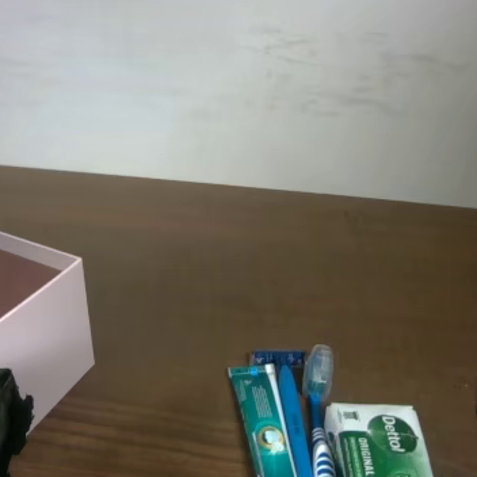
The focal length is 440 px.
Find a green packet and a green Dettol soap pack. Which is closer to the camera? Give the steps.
Green packet: at (254, 380), depth ≈ 30.6 cm
Green Dettol soap pack: at (374, 430), depth ≈ 25.1 cm
Comparison: 25.1 < 30.6
Closer to the camera: green Dettol soap pack
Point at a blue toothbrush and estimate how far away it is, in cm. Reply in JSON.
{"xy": [320, 362], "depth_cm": 30.6}
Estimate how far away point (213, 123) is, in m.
0.599
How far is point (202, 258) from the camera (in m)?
0.464
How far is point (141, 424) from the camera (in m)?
0.280
